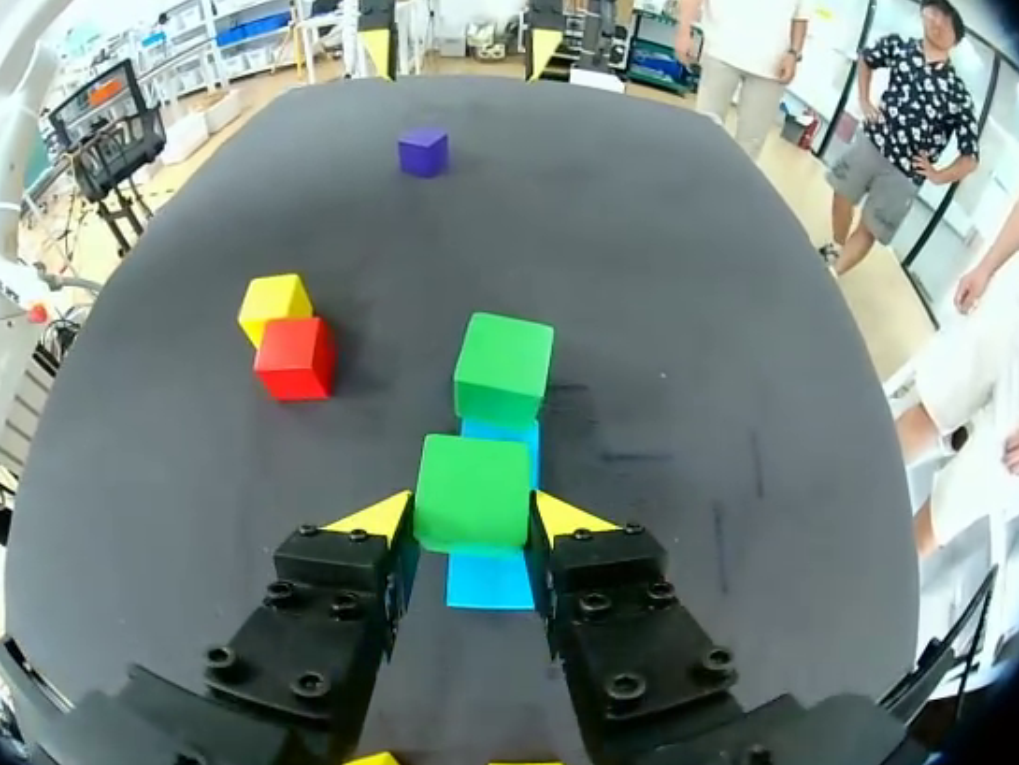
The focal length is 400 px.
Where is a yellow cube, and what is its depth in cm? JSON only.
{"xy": [275, 296], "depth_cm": 18.3}
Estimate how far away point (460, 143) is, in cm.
33.5
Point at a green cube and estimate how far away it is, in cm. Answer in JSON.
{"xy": [500, 380], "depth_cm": 12.8}
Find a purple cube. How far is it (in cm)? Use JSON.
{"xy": [421, 146], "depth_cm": 27.8}
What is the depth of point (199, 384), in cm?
18.4
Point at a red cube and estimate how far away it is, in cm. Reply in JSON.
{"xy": [296, 352], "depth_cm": 16.5}
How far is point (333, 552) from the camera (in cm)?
6.9
